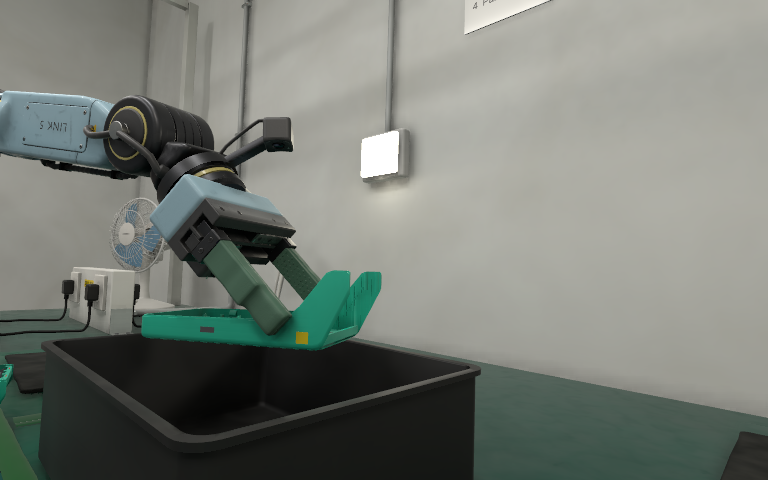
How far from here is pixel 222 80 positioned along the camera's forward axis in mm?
1810

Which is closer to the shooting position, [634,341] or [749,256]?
[749,256]

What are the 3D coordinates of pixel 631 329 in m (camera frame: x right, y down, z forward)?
(0.402, 0.145, 0.718)

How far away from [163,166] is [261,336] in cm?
16.5

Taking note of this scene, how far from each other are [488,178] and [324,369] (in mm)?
601

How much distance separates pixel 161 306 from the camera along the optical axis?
1.55 metres

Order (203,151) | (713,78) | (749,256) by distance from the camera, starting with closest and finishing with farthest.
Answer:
(203,151)
(749,256)
(713,78)

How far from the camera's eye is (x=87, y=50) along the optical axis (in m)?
2.25

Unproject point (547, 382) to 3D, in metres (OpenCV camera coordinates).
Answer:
(0.264, 0.230, 0.714)

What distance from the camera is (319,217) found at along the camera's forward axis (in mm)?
1304

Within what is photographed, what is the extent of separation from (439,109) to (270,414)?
767 millimetres

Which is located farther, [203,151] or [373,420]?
[203,151]

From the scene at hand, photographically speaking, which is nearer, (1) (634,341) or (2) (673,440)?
(2) (673,440)

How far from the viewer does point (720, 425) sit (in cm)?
53.1

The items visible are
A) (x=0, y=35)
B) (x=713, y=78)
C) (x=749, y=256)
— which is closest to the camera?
(x=749, y=256)

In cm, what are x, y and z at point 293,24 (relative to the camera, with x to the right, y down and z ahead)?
(-30.1, -71.8, 147.2)

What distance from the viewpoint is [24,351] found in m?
0.81

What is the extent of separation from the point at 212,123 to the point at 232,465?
6.149 ft

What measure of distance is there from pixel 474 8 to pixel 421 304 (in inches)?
26.30

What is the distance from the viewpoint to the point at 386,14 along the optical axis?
1166 mm

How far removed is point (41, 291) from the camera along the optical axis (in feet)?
6.88

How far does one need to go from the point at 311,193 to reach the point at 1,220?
165.0cm

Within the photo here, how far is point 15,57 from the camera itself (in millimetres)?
2047
